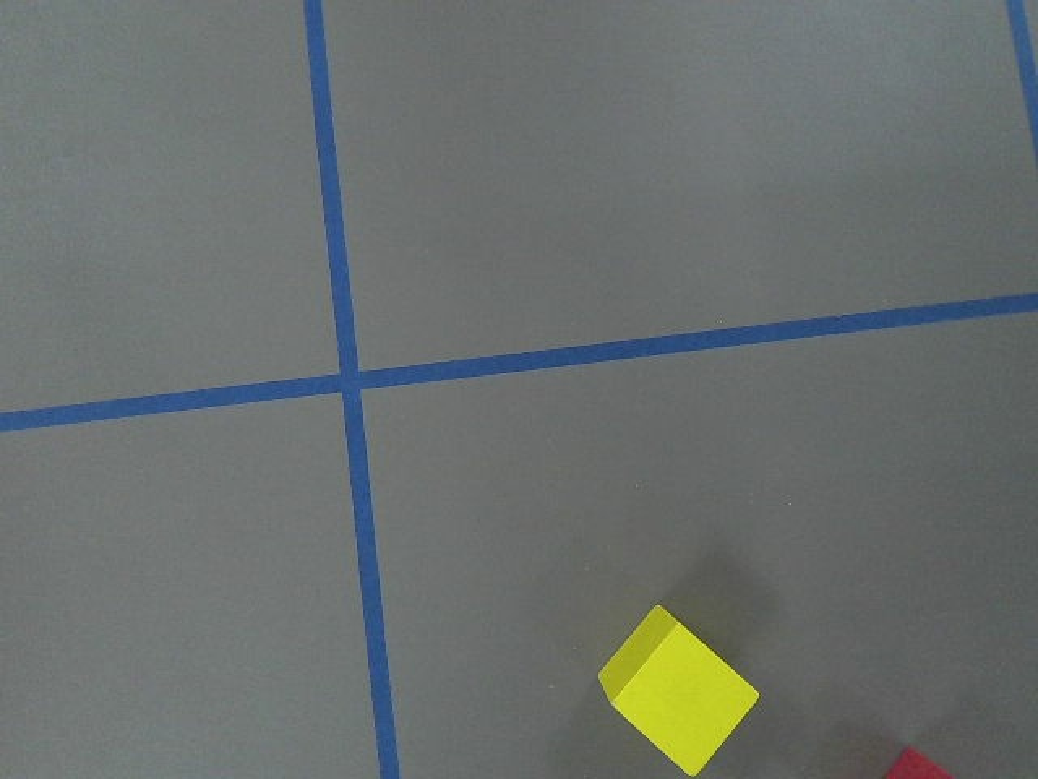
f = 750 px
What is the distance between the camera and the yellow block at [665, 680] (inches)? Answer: ~13.8 inches
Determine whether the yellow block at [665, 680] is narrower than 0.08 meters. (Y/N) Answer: Y
